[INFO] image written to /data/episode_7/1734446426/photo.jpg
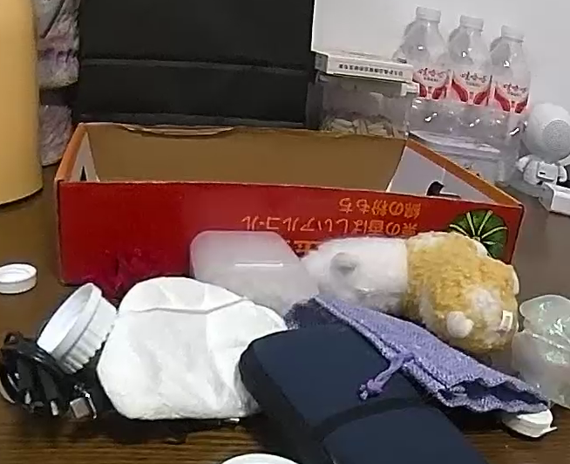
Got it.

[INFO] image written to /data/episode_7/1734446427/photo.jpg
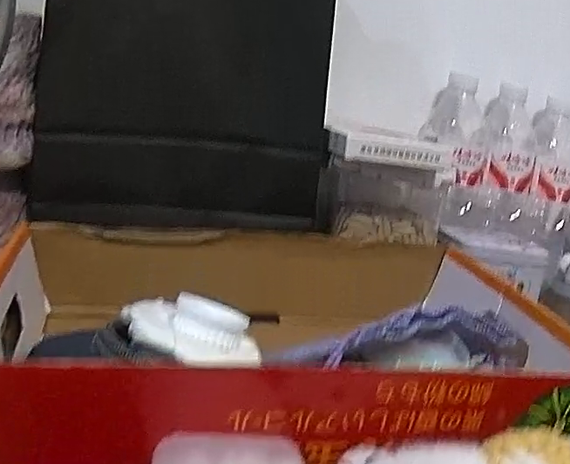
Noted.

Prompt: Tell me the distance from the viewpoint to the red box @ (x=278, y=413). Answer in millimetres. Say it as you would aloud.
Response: two hundred sixty millimetres

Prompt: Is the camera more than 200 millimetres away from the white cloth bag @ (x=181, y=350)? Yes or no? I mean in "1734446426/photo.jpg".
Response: yes

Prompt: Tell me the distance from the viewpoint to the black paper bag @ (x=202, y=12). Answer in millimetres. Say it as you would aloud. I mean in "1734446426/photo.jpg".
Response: six hundred ninety-four millimetres

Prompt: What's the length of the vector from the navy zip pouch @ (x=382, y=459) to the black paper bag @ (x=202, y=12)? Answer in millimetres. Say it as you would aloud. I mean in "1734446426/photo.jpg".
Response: five hundred eighty-six millimetres

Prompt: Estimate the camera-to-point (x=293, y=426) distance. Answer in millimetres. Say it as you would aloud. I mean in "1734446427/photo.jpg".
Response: two hundred sixty-three millimetres

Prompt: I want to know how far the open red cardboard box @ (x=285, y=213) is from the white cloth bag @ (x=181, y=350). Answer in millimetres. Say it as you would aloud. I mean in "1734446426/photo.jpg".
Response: one hundred sixty-two millimetres

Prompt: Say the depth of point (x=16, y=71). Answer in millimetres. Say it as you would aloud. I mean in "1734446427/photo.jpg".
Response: five hundred thirty-three millimetres

